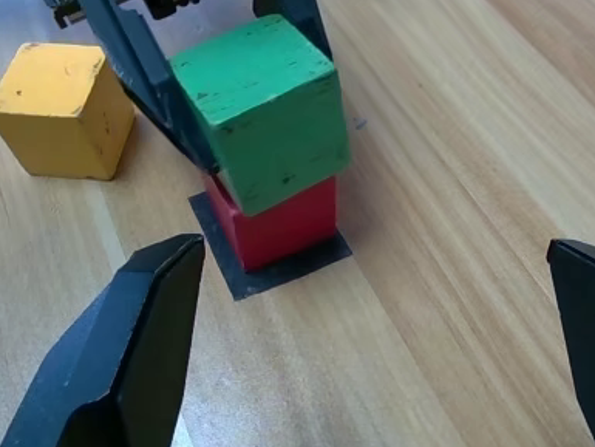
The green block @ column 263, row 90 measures four centimetres across.
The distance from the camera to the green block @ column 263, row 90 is seventeen centimetres.
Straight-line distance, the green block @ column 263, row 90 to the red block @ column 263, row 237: seven centimetres.
